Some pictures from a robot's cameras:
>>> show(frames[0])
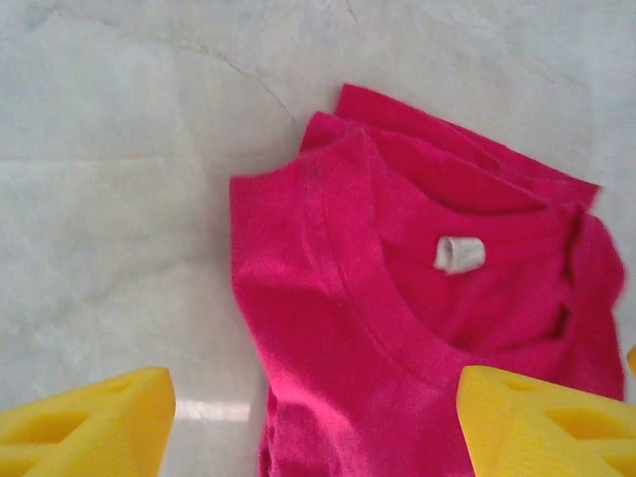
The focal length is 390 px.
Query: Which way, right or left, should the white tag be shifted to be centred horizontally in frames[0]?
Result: Left
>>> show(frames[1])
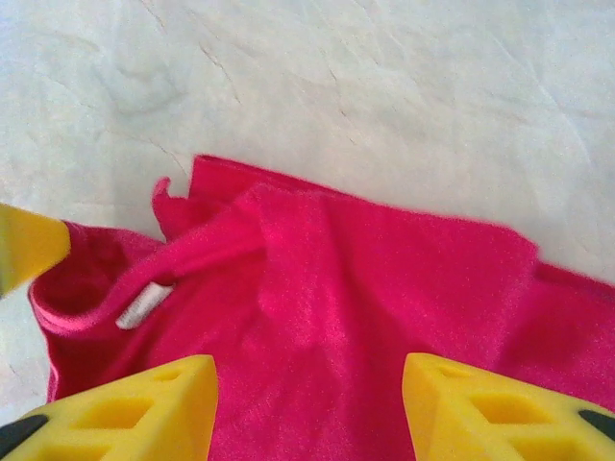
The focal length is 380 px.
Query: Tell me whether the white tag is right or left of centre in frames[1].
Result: Left
